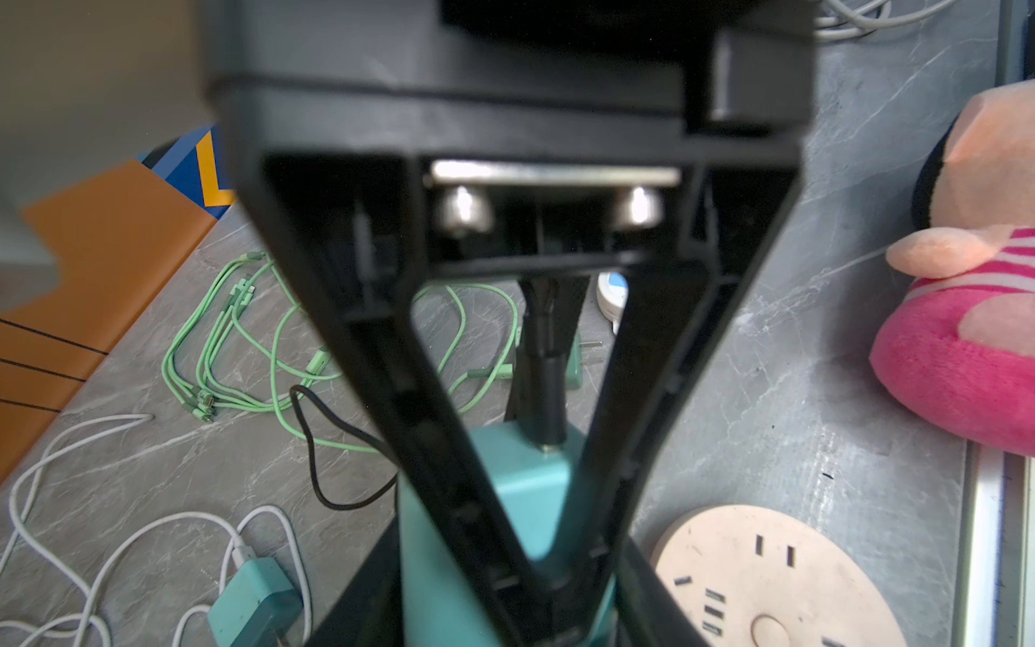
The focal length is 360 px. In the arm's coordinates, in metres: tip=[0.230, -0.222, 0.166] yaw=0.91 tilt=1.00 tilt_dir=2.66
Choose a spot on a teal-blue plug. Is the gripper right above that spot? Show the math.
Teal-blue plug: pixel (256, 607)
Spot straight below the gripper: (574, 525)
Offset right in the picture ≈ -0.201 m
Offset up in the picture ≈ -0.042 m
Picture right, in the arm's axes = (cos(yaw), sin(yaw)) = (cos(0.91), sin(0.91)) = (0.614, 0.790)
Picture up, in the arm's axes = (-sin(yaw), cos(yaw)) = (-0.790, 0.614)
Move = offset right · picture right + offset up · picture up = -0.201 · (0.614, 0.790) + (-0.042) · (-0.790, 0.614) = (-0.090, -0.185) m
Goal = tip + move = (0.230, -0.222) + (-0.090, -0.185) = (0.140, -0.407) m
Distance to move = √((-0.090)² + (-0.185)²) = 0.206 m
Lined up (within 0.02 m)? 0.206 ≥ 0.02, so no
